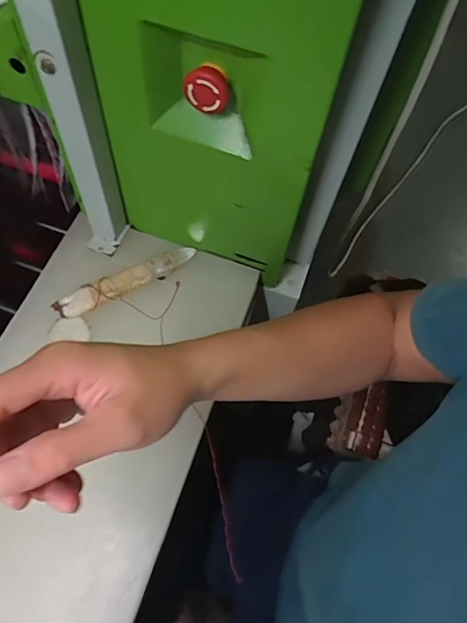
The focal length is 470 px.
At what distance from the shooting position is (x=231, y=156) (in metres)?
0.42

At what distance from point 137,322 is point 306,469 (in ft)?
0.94

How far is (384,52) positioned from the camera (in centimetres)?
51.8

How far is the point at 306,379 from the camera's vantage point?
40.8 centimetres

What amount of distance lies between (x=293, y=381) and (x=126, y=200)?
0.962 ft

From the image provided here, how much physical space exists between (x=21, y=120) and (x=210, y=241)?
9.47 inches

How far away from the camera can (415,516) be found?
299mm

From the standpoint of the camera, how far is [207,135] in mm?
413

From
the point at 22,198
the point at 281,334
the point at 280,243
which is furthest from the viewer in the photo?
the point at 22,198

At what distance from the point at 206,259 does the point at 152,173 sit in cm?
12.1

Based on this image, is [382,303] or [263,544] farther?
[263,544]

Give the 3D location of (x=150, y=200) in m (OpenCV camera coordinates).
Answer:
(-0.094, -0.126, 0.530)

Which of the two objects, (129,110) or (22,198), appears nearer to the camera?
(129,110)

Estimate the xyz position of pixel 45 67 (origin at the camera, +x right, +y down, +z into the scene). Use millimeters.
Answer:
(-144, -187, 360)

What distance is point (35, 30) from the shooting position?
0.34m

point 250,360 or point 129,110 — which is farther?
point 129,110

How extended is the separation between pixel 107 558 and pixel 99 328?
227mm

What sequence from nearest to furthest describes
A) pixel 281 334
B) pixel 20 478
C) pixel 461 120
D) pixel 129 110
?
pixel 20 478, pixel 281 334, pixel 129 110, pixel 461 120

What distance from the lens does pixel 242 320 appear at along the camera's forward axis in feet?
1.92

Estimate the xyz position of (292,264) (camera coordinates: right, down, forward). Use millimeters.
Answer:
(76, -61, 606)

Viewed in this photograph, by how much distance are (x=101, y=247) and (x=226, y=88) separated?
0.26m

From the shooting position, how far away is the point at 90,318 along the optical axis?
517 mm

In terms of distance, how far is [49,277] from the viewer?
1.783 ft
